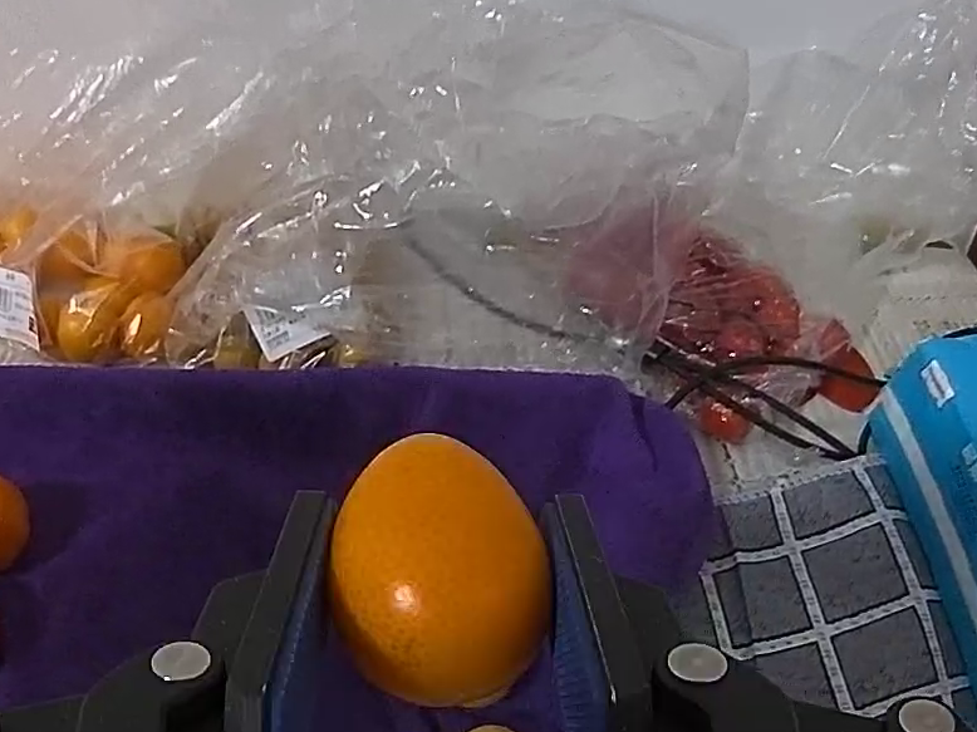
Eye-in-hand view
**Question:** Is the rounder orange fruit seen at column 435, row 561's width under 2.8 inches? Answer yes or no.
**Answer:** yes

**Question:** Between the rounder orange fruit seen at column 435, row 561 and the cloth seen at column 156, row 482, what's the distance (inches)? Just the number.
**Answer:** 9.6

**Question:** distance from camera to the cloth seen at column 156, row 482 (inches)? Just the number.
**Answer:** 12.1

